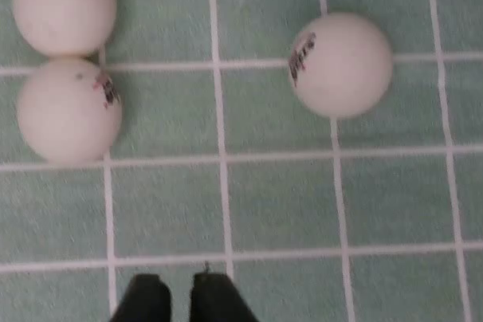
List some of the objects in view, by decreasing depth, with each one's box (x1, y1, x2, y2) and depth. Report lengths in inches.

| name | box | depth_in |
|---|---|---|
| white ping pong ball | [288, 13, 393, 118] | 10.5 |
| white ping pong ball | [16, 58, 122, 164] | 10.2 |

